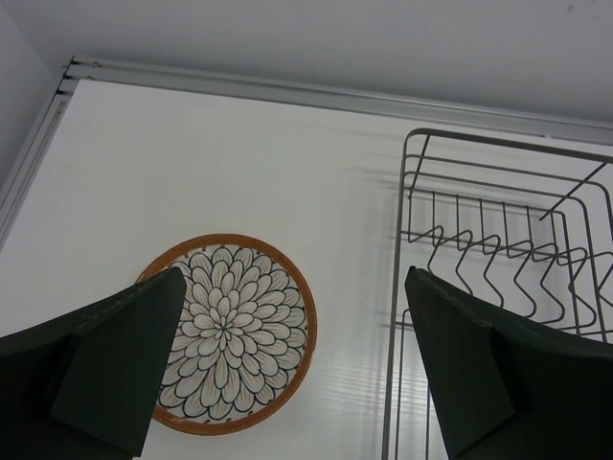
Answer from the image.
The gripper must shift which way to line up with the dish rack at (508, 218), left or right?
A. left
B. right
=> B
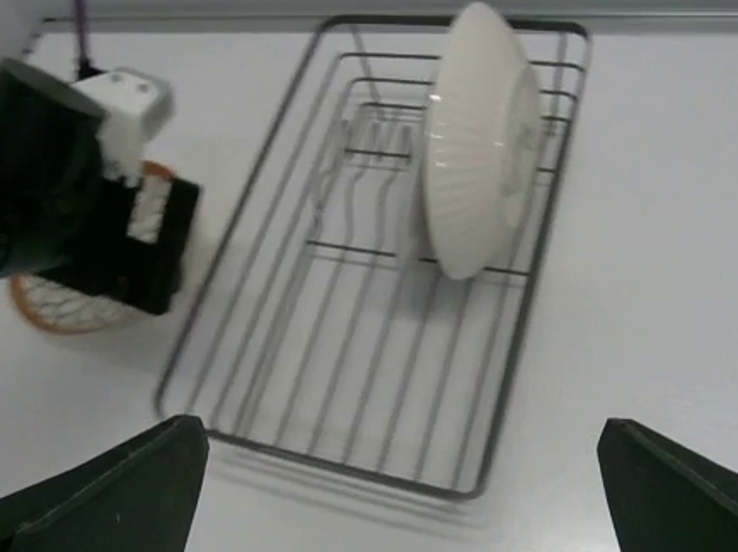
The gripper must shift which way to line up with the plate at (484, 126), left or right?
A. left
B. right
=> B
